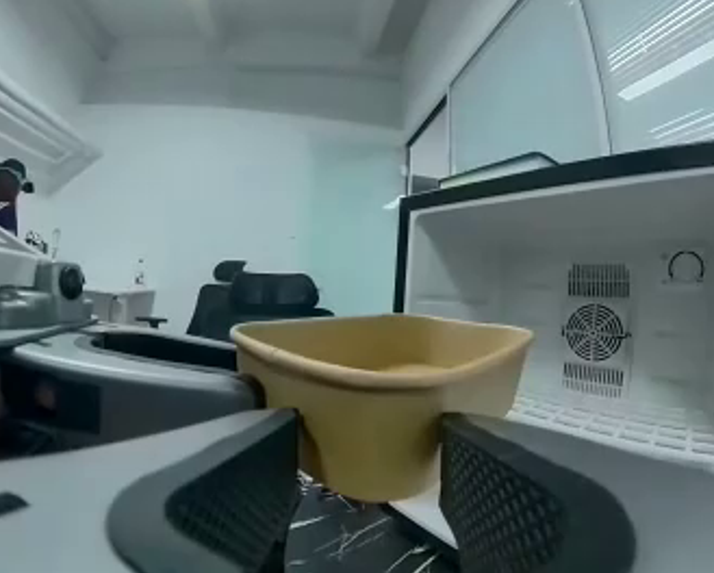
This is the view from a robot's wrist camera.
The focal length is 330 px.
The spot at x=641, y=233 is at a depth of 0.33 metres.
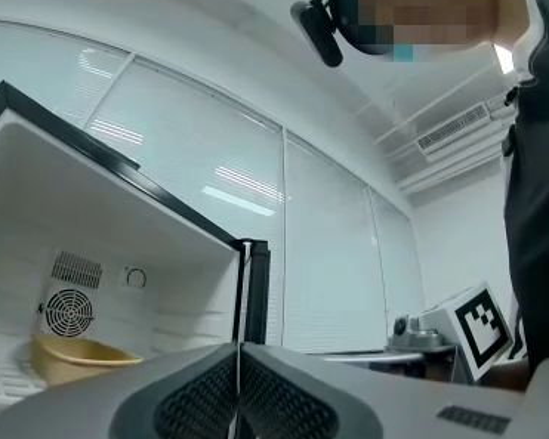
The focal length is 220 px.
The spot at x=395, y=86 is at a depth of 2.25 metres.
